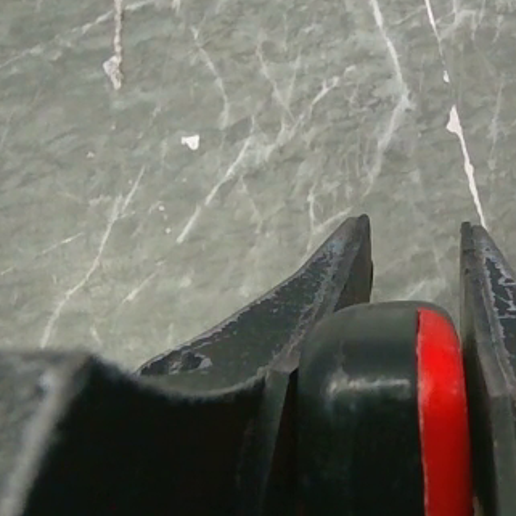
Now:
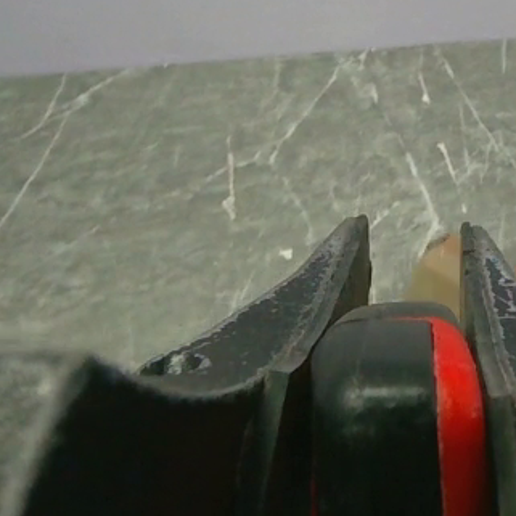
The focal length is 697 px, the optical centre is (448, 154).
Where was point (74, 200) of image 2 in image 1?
out of view
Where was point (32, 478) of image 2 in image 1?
on the gripper
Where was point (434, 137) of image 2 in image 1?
out of view
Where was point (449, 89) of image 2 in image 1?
out of view
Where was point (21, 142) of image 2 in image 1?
out of view
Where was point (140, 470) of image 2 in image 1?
on the gripper
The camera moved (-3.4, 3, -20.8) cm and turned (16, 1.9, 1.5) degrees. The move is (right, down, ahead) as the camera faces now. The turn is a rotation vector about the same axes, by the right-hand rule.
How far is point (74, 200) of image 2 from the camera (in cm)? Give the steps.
Same point in image 1: out of view, so can't triangulate
Depth ≈ 65.2 cm
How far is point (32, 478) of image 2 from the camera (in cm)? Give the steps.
Same point in image 1: it moves with the camera, so can't triangulate
Depth ≈ 3.1 cm
